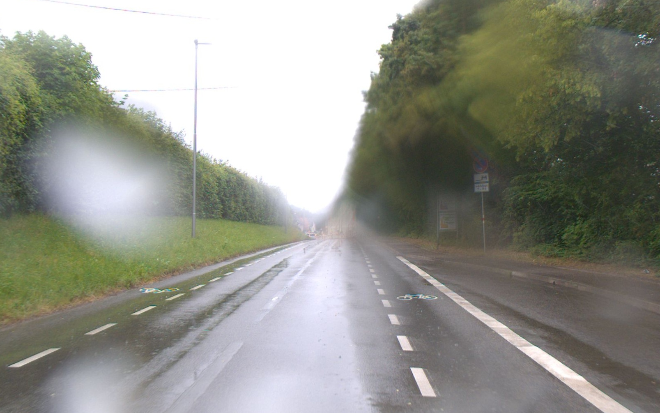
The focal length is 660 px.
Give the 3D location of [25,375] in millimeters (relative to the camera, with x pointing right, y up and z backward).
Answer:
(-7005, -3699, -15435)

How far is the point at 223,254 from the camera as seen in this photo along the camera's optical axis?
25.5 metres

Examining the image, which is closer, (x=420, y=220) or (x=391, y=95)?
(x=391, y=95)

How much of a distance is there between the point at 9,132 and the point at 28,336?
427 centimetres

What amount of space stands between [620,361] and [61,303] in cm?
871

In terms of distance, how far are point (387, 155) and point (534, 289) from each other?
1973cm

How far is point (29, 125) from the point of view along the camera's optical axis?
15128 mm

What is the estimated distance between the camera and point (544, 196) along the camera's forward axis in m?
21.1

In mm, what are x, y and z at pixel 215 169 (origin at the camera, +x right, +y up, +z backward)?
(-6576, 2037, -38540)

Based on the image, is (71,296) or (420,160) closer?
(71,296)

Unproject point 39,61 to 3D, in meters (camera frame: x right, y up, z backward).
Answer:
(-7.20, 3.43, -16.68)

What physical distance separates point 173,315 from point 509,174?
16964 millimetres

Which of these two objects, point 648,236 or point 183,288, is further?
point 183,288

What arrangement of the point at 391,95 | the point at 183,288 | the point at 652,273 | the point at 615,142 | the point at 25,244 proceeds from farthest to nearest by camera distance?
the point at 391,95, the point at 183,288, the point at 615,142, the point at 652,273, the point at 25,244

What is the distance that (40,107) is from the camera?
15.6 metres

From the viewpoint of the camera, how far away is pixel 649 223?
1617 cm

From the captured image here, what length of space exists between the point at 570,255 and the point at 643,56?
8979mm

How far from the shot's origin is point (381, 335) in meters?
8.49

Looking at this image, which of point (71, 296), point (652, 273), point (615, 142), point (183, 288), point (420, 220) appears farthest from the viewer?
point (420, 220)

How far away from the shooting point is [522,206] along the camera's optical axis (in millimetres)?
25289

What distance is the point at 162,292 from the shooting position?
1724 centimetres

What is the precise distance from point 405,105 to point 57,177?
50.3ft

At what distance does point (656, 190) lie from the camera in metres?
15.4
